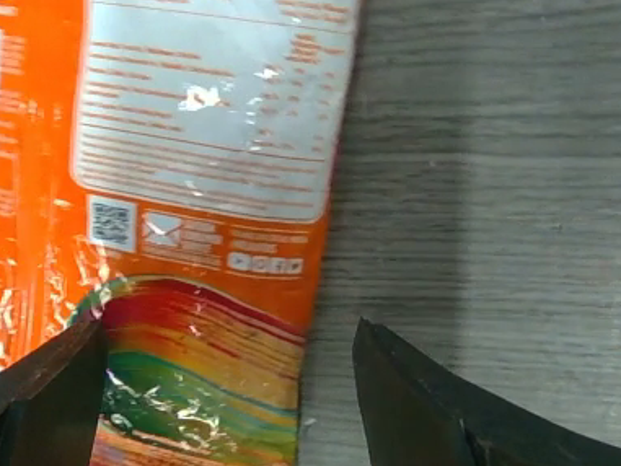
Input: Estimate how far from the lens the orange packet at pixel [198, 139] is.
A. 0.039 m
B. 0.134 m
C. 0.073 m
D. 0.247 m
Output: B
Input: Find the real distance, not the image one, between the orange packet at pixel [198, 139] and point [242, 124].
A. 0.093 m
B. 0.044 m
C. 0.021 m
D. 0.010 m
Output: D
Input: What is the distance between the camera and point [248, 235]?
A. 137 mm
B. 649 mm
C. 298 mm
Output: A
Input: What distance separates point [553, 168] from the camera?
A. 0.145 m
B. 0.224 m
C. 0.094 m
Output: A
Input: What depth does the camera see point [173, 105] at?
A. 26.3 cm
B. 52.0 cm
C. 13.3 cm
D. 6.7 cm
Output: C
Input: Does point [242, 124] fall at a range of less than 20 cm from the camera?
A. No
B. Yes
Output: B
